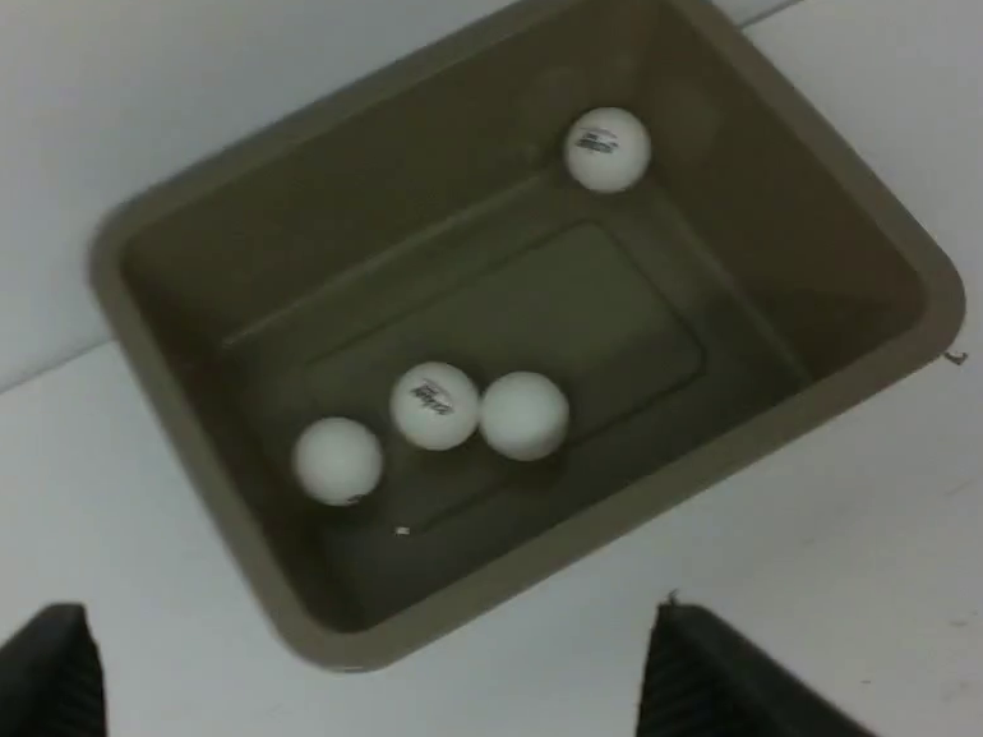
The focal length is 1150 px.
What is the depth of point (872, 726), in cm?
48.1
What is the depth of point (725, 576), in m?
0.513
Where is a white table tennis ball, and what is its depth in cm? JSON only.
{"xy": [608, 138], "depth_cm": 56.5}
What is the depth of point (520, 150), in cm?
57.2
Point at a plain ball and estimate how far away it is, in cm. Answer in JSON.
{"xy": [336, 448], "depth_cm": 52.1}
